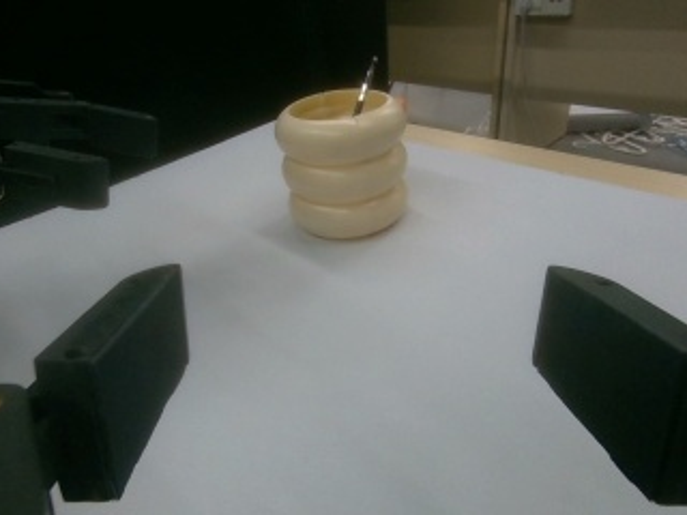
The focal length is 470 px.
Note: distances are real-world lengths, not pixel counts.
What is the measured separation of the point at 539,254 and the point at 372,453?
200 millimetres

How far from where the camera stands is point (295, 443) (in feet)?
0.766

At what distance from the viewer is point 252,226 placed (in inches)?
16.37

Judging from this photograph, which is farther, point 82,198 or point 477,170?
point 477,170

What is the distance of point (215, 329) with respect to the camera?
0.308 metres

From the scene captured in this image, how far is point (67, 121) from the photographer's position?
25.6cm

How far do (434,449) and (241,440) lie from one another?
3.80 inches

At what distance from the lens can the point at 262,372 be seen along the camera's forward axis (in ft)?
0.900

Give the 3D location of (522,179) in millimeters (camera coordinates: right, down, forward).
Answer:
(166, -73, 443)

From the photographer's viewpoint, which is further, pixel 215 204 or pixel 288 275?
pixel 215 204

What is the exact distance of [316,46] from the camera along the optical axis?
3.868 feet

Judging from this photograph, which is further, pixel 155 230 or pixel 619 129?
pixel 619 129

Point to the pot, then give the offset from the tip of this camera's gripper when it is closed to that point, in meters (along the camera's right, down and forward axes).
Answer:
(344, 162), offset (-0.002, -0.077, 0.231)

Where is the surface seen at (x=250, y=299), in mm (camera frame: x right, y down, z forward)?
(-68, 30, 332)

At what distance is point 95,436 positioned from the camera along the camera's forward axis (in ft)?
0.215

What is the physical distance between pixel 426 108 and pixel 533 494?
249.9cm

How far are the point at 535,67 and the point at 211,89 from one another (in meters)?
1.077

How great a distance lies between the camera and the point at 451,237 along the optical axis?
376mm
